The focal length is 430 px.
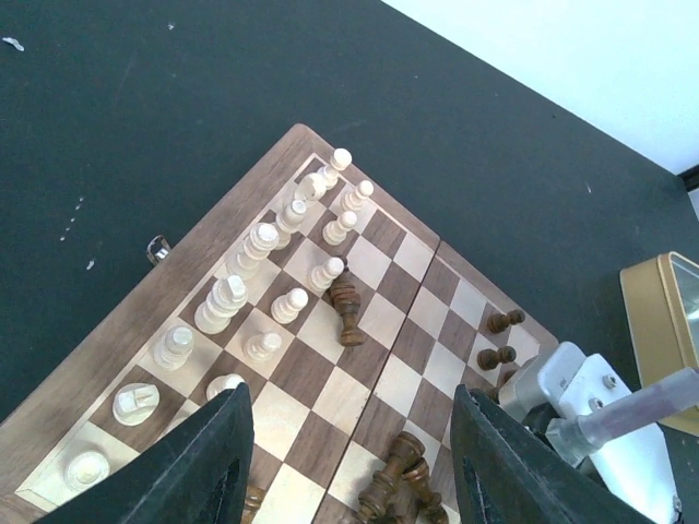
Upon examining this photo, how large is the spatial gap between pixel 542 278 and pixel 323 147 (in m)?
0.263

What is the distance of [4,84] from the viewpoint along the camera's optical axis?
251mm

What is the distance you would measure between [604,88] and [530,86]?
0.111m

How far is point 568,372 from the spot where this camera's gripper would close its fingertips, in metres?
0.112

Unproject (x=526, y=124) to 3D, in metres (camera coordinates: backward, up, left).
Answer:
(-0.551, 0.181, -0.227)

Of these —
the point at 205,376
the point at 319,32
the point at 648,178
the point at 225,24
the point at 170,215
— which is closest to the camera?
the point at 205,376

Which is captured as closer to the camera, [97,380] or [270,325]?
[97,380]

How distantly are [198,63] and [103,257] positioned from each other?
0.174 m

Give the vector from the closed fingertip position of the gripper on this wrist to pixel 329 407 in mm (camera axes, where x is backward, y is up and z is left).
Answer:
(-149, -49, 13)

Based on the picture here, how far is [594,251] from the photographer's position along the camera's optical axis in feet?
1.664

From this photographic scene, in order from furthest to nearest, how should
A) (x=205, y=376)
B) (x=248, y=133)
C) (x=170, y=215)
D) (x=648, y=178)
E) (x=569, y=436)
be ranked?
1. (x=648, y=178)
2. (x=248, y=133)
3. (x=170, y=215)
4. (x=205, y=376)
5. (x=569, y=436)

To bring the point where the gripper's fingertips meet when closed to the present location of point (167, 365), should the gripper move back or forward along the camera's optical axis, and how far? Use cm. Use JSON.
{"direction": "forward", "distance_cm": 11.1}

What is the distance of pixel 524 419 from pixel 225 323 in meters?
0.149

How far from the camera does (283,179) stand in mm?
293

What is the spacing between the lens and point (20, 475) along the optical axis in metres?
0.171

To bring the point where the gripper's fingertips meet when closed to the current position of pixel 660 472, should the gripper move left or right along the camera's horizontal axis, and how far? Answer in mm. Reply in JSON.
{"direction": "right", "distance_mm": 119}

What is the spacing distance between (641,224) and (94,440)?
26.89 inches

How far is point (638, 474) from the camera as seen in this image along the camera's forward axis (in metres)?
0.152

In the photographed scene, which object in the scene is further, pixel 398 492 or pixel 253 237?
pixel 398 492

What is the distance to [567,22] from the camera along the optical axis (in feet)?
1.774

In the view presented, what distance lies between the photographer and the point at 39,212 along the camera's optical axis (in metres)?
0.234

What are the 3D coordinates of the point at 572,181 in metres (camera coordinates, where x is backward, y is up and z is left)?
(-0.551, 0.108, -0.287)

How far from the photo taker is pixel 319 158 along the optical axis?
31.6 centimetres

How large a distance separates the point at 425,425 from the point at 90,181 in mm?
254

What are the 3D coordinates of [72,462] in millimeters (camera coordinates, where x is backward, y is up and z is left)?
(-172, -80, 113)

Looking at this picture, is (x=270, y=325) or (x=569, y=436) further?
(x=270, y=325)

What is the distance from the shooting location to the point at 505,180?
0.471 metres
